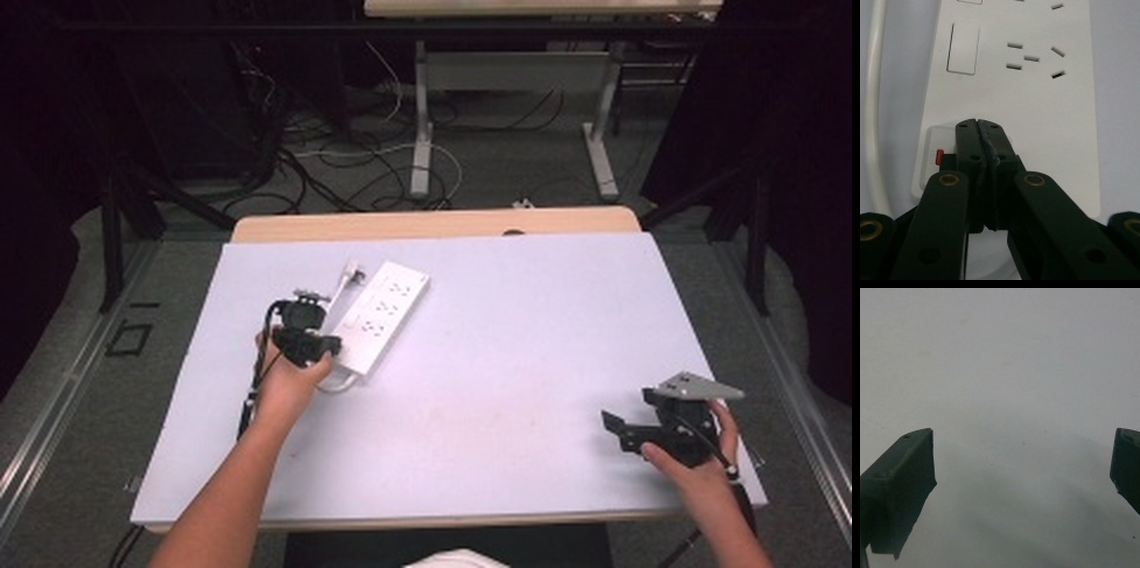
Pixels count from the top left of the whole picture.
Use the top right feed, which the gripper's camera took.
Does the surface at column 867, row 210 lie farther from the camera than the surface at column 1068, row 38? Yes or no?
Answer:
no
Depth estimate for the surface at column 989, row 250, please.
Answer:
0.126 m, roughly.
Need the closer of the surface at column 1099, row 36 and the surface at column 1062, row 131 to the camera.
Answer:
I'd say the surface at column 1062, row 131.
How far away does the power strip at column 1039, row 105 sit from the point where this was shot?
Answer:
0.128 m or so.
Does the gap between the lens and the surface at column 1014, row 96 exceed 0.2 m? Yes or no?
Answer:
no
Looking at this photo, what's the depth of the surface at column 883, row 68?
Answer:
I'd estimate 0.138 m.
